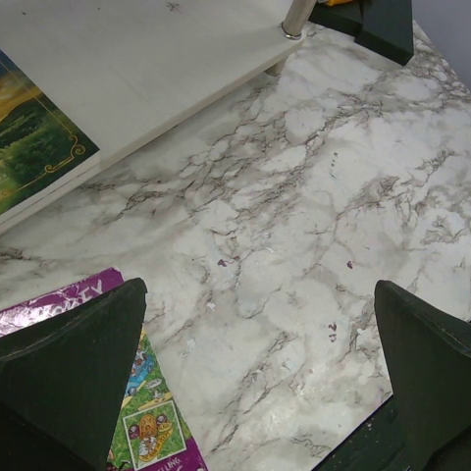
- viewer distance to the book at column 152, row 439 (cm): 28.7
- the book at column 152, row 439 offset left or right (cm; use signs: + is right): -8.7
